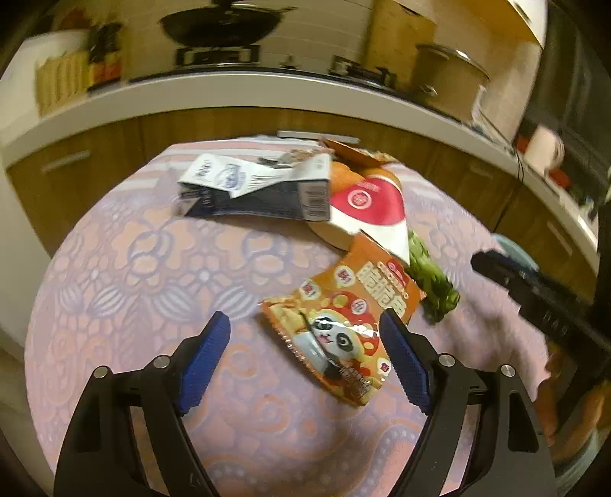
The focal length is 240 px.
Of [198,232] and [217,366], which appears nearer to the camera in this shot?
[217,366]

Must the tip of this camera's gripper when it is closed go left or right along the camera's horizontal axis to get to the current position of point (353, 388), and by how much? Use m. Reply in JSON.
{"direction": "right", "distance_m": 0.028}

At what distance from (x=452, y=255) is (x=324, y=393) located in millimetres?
204

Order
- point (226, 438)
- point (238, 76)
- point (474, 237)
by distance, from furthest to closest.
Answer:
point (474, 237) > point (238, 76) > point (226, 438)

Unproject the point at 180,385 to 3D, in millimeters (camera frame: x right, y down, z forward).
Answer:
(-43, 46, 63)

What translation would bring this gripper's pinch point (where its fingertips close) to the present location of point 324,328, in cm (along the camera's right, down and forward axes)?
(1.2, 1.1, 0.8)

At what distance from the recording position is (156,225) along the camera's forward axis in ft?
0.577

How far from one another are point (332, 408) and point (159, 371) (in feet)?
0.318

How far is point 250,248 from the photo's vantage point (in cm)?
18.1

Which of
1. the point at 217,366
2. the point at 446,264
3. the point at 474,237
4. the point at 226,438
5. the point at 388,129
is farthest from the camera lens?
the point at 388,129

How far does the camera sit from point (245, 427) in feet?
0.321

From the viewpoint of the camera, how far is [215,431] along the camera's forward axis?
92 millimetres

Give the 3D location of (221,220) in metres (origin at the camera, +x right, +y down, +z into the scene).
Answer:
(-0.074, -0.029, 0.195)

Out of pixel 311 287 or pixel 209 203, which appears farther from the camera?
pixel 209 203

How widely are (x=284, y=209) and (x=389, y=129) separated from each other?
32.7 centimetres

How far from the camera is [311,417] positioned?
10.9 cm

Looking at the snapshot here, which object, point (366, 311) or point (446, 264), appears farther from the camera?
point (446, 264)

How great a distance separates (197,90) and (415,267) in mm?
346

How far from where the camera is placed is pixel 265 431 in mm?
99

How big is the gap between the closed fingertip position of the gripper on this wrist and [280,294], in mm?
34

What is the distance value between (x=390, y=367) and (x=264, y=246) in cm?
13.0

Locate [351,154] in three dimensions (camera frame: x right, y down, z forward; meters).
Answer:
(0.055, -0.116, 0.257)

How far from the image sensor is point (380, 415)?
0.114 metres

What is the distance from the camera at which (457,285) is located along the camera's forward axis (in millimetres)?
200

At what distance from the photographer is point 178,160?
24.5 centimetres

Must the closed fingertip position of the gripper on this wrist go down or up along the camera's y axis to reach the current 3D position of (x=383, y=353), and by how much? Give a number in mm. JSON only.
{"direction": "down", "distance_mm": 30}

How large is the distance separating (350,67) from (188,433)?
77.8cm
